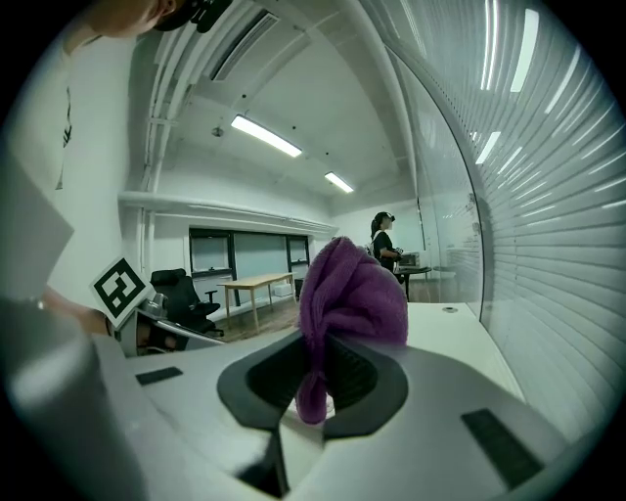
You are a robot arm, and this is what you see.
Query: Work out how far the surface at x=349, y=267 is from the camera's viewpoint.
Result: 103 mm
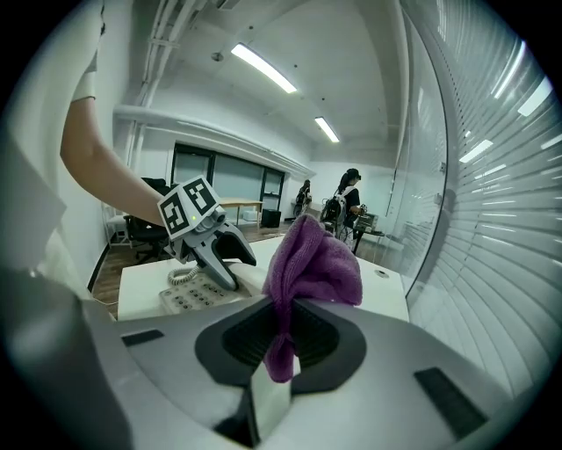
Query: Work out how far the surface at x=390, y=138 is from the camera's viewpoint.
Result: 2891 mm
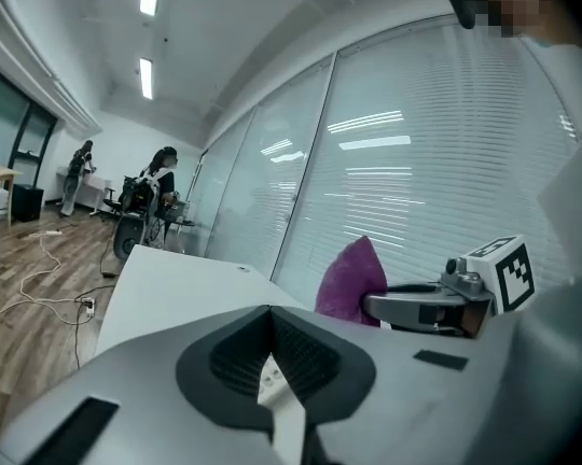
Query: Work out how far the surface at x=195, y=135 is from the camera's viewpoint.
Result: 3438 mm
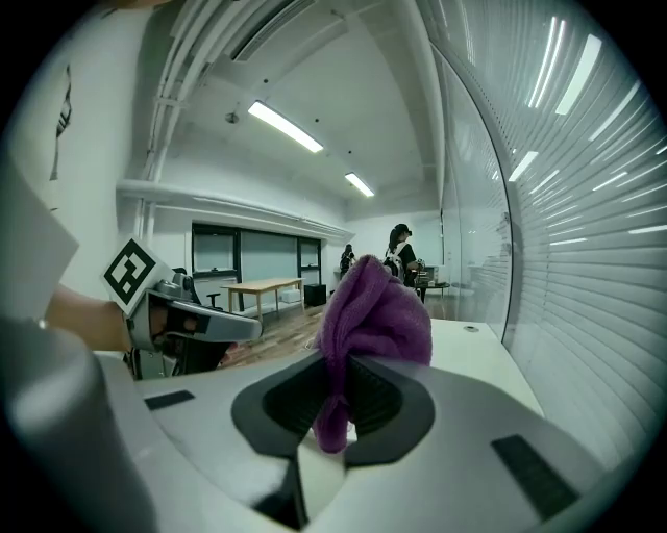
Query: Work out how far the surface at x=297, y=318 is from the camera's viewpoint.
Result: 2904 mm
